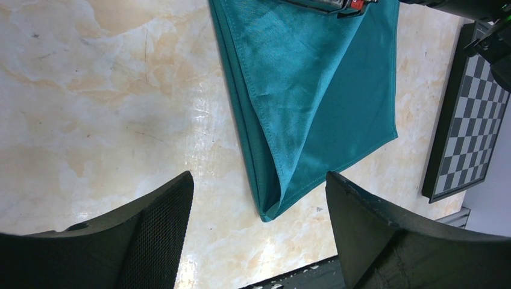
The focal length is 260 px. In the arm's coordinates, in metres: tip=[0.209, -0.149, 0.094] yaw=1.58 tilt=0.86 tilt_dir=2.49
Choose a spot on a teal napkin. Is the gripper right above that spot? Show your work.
Teal napkin: pixel (309, 61)
Where the gripper would land: (202, 149)
Gap right in the picture ≈ 0.111 m
Gap up in the picture ≈ 0.074 m
Picture right, in the arm's axes = (cos(yaw), sin(yaw)) = (cos(1.58), sin(1.58)) = (-0.009, 1.000)
Picture up, in the arm's axes = (-sin(yaw), cos(yaw)) = (-1.000, -0.009)
Move = gap right × picture right + gap up × picture up = 0.111 × (-0.009, 1.000) + 0.074 × (-1.000, -0.009) = (-0.075, 0.110) m
Goal = tip + move = (0.209, -0.149) + (-0.075, 0.110) = (0.134, -0.039) m
Distance to move = √((-0.075)² + 0.110²) = 0.133 m
Lined up (within 0.02 m)? 0.133 ≥ 0.02, so no
